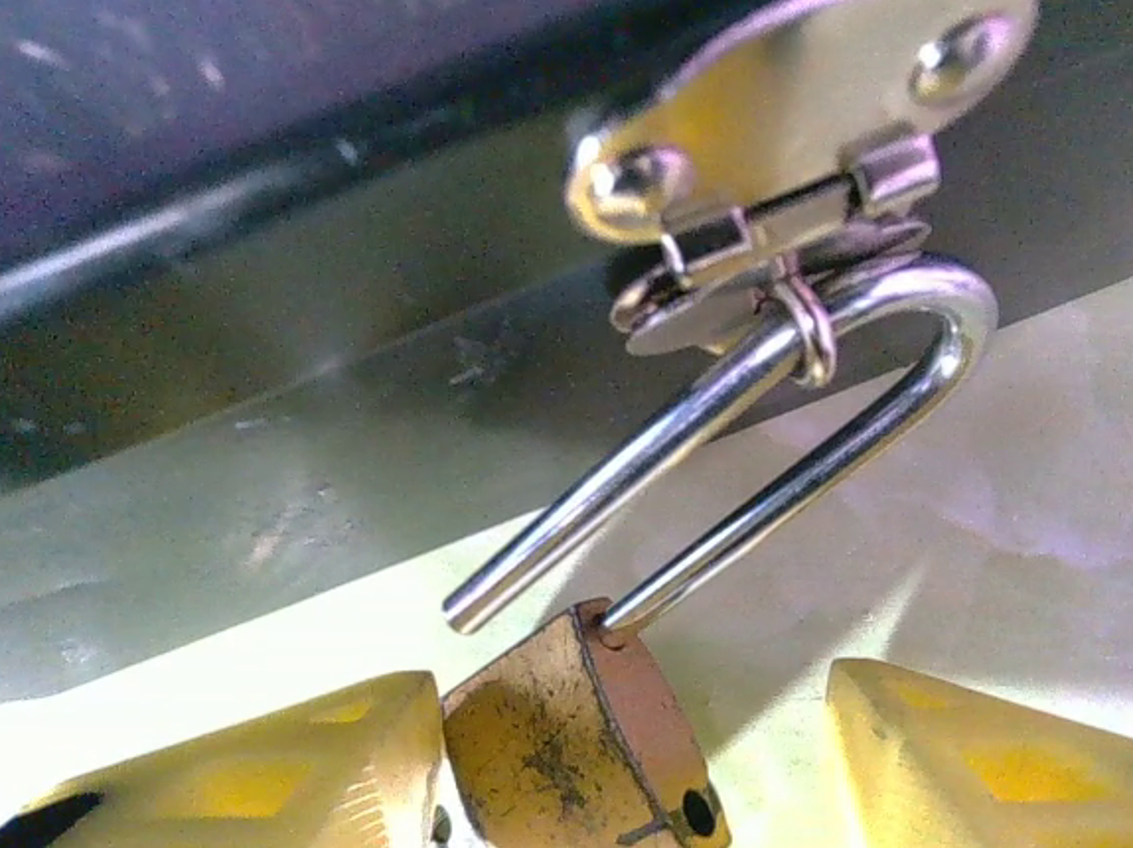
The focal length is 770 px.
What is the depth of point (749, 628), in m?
0.104
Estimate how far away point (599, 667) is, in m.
0.086
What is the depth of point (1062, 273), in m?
0.096
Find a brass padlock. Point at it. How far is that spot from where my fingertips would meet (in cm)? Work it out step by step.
Where the fingertips would meet: at (634, 704), depth: about 9.3 cm
Brass padlock: at (581, 776), depth: about 8.4 cm
Ahead = object depth - fingertip depth = 8.4 - 9.3 = -0.9 cm
Right of the fingertips: about -0.6 cm
Down from the fingertips: about 0.4 cm
Distance = sqrt(ahead^2 + right^2 + down^2) = sqrt((-0.9)^2 + (-0.6)^2 + 0.4^2) = 1.2 cm
